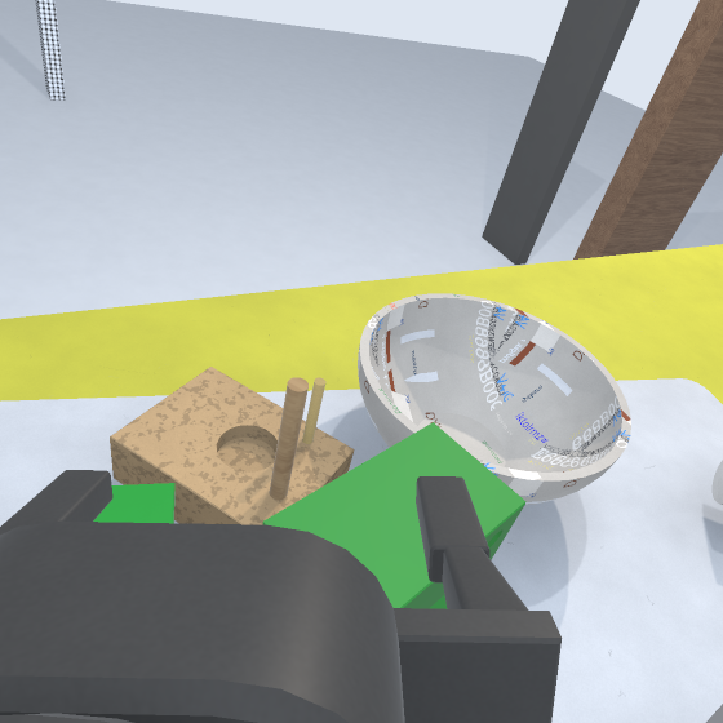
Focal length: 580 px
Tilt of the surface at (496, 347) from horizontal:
61°
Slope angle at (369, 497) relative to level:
0°
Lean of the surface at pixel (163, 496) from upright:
78°
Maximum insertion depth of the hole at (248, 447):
0.8 centimetres
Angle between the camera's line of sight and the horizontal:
38°
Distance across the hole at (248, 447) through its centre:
2.7 centimetres
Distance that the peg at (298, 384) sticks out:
6.0 centimetres
